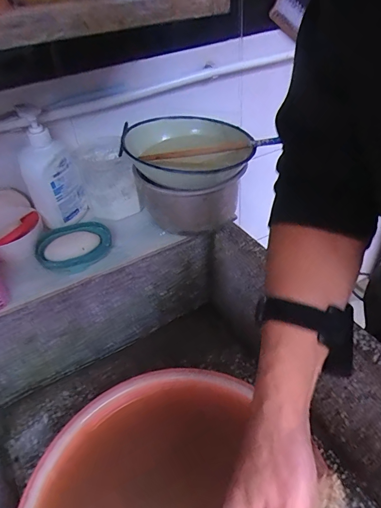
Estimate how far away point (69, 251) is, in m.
0.541
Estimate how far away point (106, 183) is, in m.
0.577
